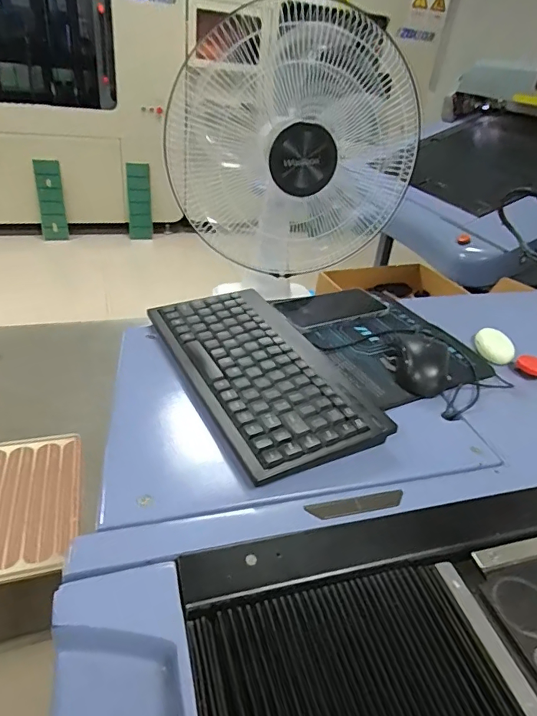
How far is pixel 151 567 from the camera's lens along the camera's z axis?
31.8 cm

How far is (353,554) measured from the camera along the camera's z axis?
0.342 m

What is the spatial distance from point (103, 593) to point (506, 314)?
678mm

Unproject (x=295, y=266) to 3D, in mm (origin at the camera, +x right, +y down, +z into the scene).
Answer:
(61, -204, 1044)

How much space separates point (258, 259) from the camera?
1071mm

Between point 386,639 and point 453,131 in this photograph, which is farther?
point 453,131

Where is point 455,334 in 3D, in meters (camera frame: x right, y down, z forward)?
(0.274, -0.035, 0.683)

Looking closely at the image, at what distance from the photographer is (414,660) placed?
0.964 ft

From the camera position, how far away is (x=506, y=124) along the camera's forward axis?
216.7 centimetres

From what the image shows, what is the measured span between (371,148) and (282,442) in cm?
77.0

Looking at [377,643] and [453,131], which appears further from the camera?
[453,131]

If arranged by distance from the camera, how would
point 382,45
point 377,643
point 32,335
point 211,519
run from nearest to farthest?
point 377,643
point 211,519
point 382,45
point 32,335

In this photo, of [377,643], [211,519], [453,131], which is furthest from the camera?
[453,131]

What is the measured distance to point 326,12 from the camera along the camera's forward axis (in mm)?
793

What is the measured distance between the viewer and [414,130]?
930 mm

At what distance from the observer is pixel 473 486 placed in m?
0.412

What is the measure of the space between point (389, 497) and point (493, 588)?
9.4 centimetres

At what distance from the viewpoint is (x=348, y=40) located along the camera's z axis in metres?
0.838

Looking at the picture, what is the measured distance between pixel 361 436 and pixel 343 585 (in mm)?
132

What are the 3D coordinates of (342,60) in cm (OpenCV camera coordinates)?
(13.7, -55.3, 86.3)

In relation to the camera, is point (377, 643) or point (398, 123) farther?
point (398, 123)

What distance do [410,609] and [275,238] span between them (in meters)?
0.867

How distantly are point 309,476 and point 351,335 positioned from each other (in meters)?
0.253
